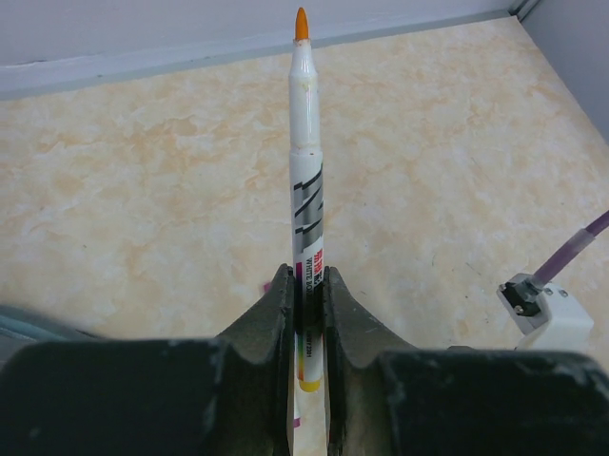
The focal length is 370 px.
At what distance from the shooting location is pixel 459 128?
543mm

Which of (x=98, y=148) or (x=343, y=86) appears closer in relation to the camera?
(x=98, y=148)

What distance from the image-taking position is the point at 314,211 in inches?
4.43

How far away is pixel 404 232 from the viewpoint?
1.503ft

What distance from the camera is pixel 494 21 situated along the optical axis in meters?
0.66

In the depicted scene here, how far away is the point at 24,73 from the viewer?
40.6cm

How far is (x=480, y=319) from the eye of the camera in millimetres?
441

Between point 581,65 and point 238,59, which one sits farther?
point 581,65

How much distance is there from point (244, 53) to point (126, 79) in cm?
15.4

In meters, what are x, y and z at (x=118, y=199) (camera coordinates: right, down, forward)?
(-0.201, -0.031, 0.388)

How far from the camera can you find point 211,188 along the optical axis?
1.370ft

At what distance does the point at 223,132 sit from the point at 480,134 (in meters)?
0.37

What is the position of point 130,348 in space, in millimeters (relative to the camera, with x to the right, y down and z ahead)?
(-17, 11, 34)

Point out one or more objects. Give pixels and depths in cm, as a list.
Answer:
- white pen (306,171): 10.7 cm

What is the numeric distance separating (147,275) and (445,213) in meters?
0.36

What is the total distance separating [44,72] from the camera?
41.3 centimetres

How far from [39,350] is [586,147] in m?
0.75

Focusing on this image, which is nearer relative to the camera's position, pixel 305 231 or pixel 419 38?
pixel 305 231
